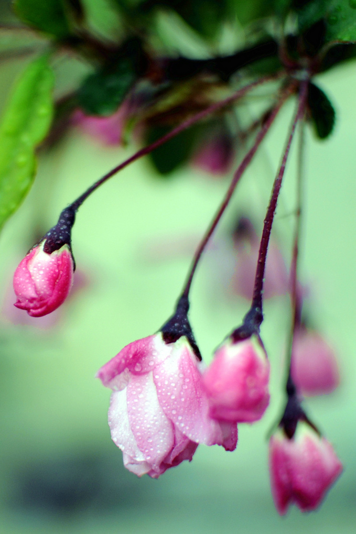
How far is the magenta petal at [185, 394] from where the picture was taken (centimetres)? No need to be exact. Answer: 10
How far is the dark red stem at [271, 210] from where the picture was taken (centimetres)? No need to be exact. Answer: 10
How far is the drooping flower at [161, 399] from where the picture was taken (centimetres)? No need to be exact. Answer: 10
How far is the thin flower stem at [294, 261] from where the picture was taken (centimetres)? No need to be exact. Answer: 12
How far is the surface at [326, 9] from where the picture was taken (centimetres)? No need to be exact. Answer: 11
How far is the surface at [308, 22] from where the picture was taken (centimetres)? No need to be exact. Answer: 11
